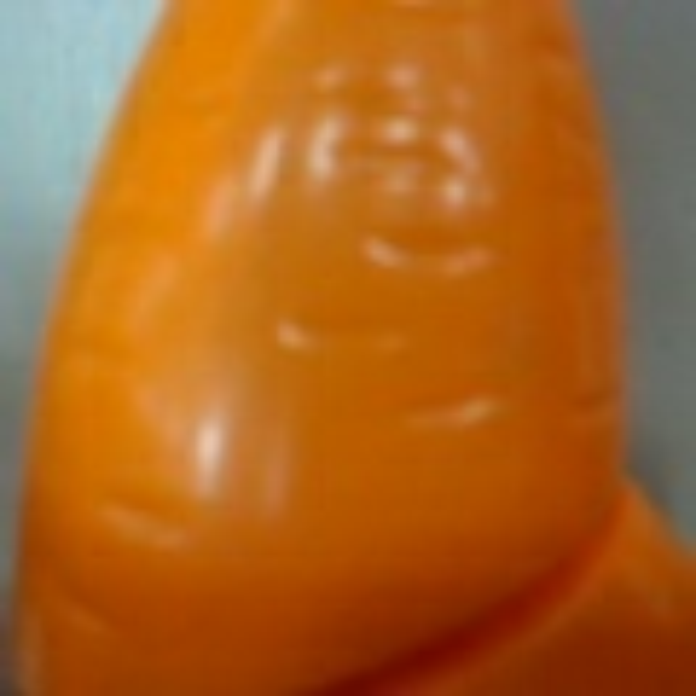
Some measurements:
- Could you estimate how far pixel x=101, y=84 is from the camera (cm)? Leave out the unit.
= 6.6
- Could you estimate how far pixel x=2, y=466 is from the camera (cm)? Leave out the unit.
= 7.2
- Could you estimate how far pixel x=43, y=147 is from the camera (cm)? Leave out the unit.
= 6.6
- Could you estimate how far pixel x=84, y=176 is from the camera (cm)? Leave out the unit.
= 6.7
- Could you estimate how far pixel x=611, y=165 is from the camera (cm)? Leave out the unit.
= 6.7
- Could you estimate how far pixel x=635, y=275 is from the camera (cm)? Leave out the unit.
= 6.9
